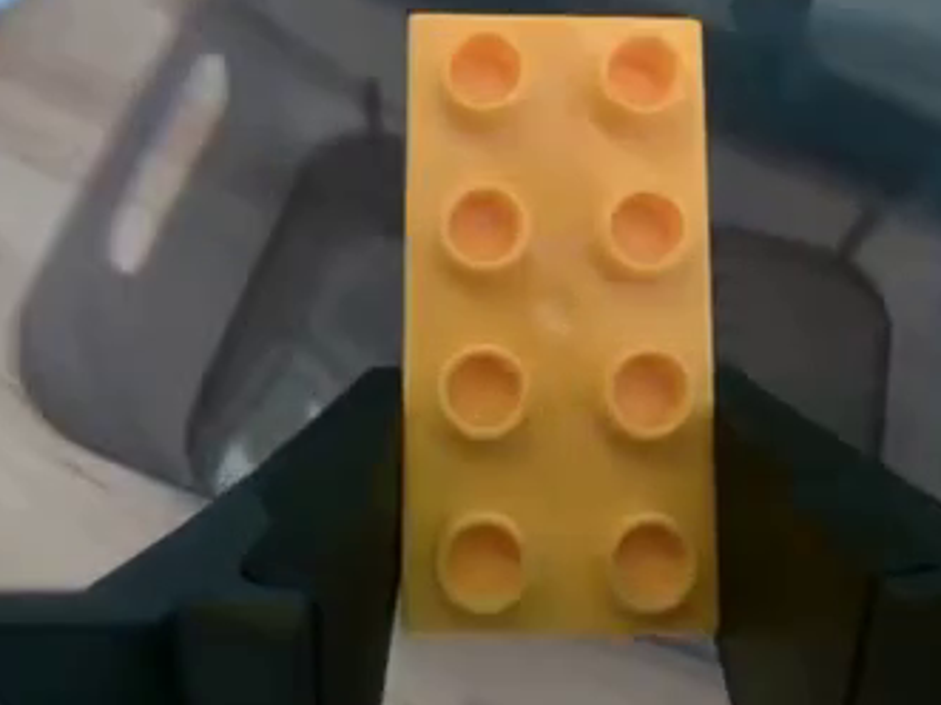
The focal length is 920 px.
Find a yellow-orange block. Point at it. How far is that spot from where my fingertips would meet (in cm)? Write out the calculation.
Where the fingertips would meet: pixel (533, 403), depth ≈ 10.9 cm
Yellow-orange block: pixel (558, 319), depth ≈ 9.5 cm
Ahead = object depth - fingertip depth = 9.5 - 10.9 = -1.4 cm
Right of the fingertips ≈ 0.1 cm
Down from the fingertips ≈ -1.1 cm
Distance = √(ahead² + right² + down²) = √((-1.4)² + 0.1² + (-1.1)²) = 1.8 cm
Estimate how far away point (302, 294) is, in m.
0.256
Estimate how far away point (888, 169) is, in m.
0.245
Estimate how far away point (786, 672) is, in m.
0.074
